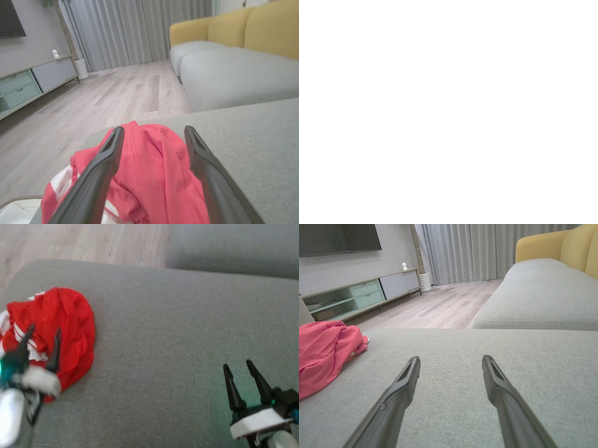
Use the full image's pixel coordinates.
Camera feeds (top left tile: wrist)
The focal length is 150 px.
Q: Next: the garment @ [153, 174] or the surface at [297, 8], which is closer to the camera? Tell me briefly.
A: The garment @ [153, 174] sits closer.
Q: Measure the surface at [295, 210] to the garment @ [153, 174], straight line. Tell me briefly.
A: That's roughly 18.0 centimeters.
Q: Ranking the surface at [212, 187] and the surface at [295, 210] by distance from the camera, which comes out farther? Tell me briefly.
A: The surface at [295, 210], I'd say.
Q: At what distance from the camera does the surface at [250, 123] appear? Tell me briefly.
A: 32.8 centimeters from the camera.
